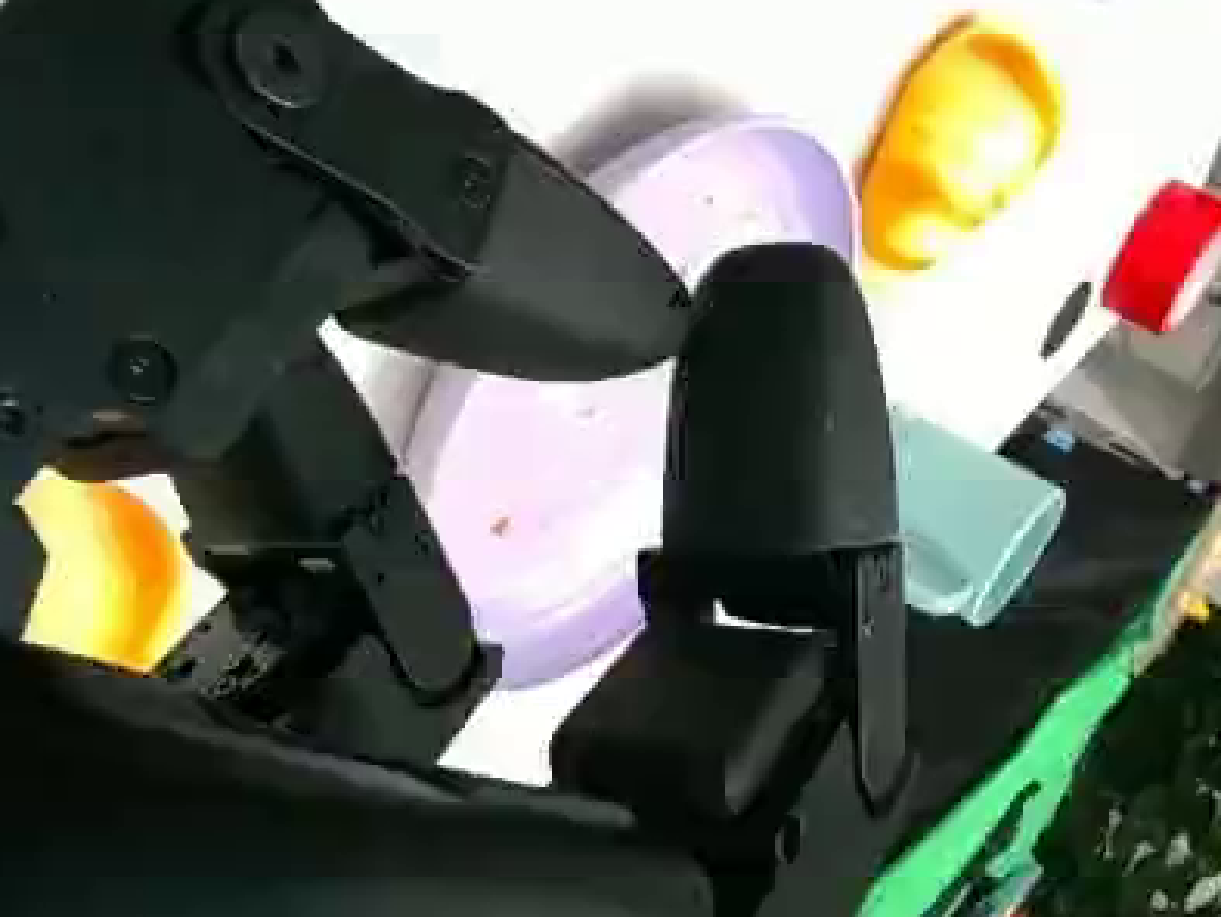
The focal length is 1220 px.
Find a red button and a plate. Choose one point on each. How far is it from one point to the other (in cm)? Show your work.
Red button: at (1172, 255), depth ~ 76.7 cm
Plate: at (770, 184), depth ~ 36.9 cm
Gap across the image ~ 28.0 cm
Depth gap = 76.7 - 36.9 = 39.8 cm
Straight-line distance = sqrt(gap across the image**2 + depth gap**2) = sqrt(28.0**2 + 39.8**2) = 48.7 cm
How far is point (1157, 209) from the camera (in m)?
0.77
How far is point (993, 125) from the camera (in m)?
0.42
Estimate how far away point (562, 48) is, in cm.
27.8
